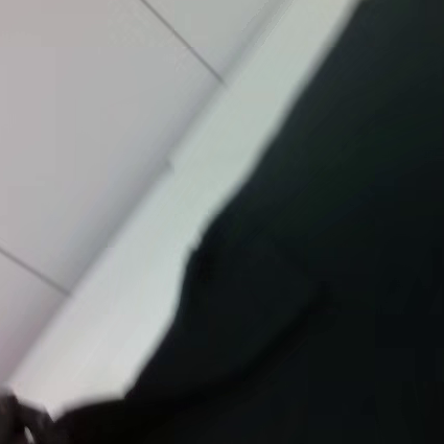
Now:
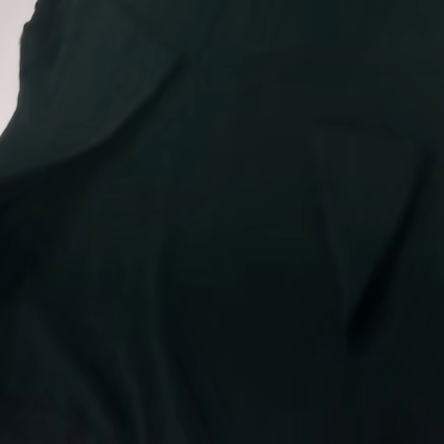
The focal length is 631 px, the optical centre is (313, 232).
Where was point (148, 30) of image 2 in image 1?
[299, 269]
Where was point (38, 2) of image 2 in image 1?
[203, 232]
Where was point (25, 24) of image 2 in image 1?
[191, 250]
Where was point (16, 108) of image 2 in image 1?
[174, 322]
